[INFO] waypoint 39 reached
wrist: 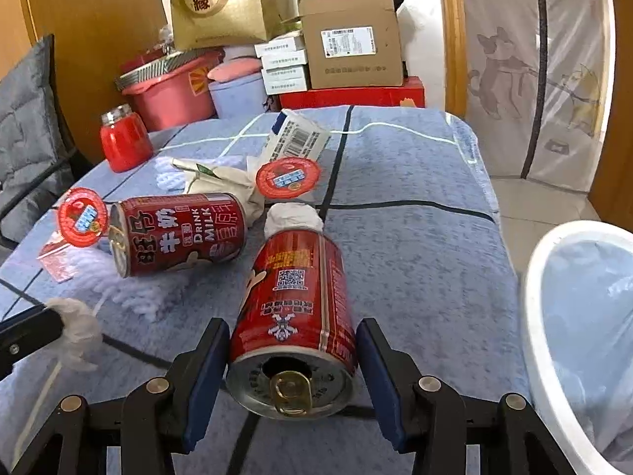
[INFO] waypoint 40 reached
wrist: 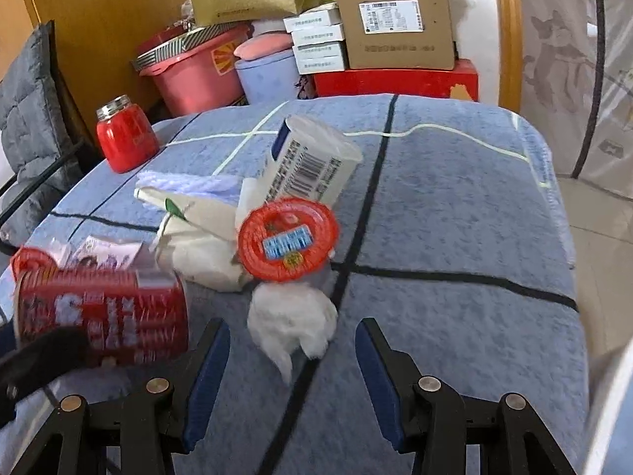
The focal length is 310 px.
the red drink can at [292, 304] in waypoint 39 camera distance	10.9 cm
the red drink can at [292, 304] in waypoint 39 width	4.4 cm
